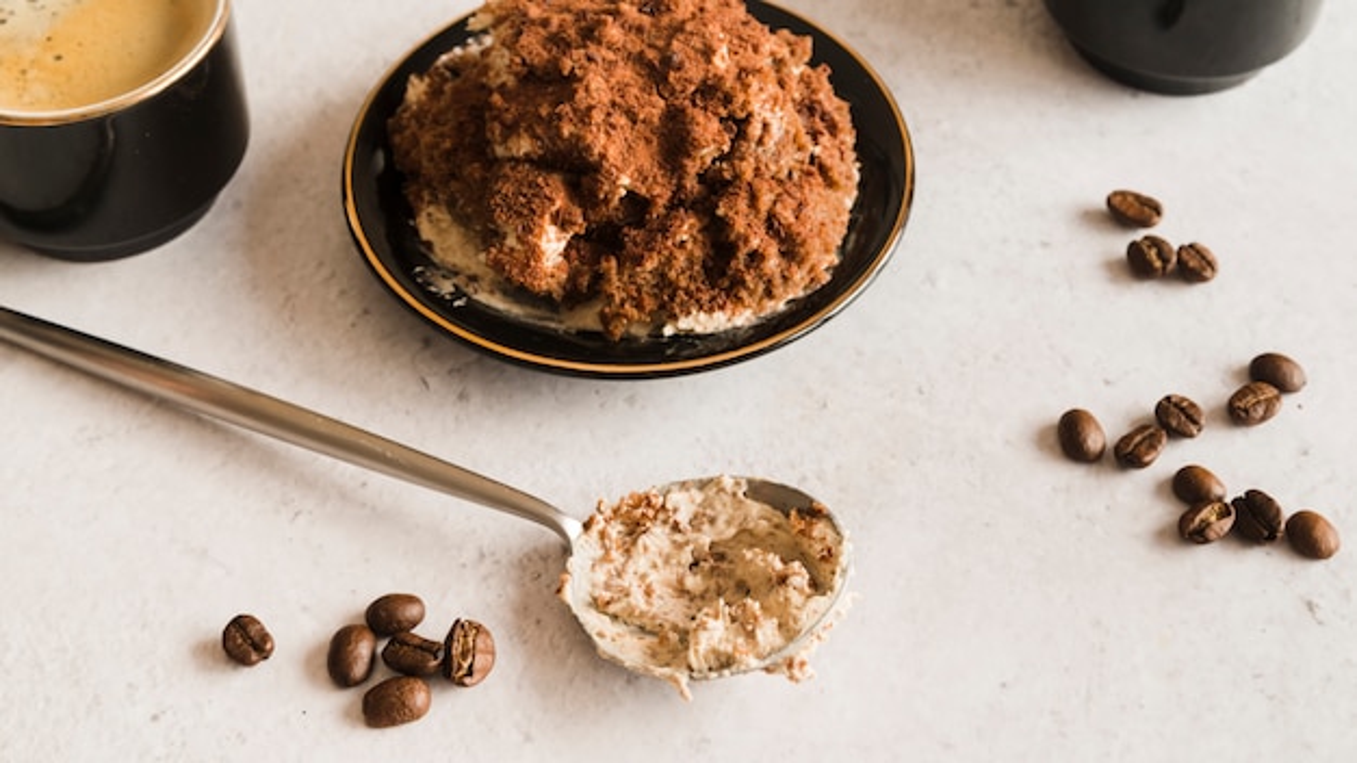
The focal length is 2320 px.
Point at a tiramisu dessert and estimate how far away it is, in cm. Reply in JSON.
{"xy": [705, 582], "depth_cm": 43.2}
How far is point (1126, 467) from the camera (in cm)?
46.1
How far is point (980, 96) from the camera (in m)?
0.535
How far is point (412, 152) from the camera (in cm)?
48.3
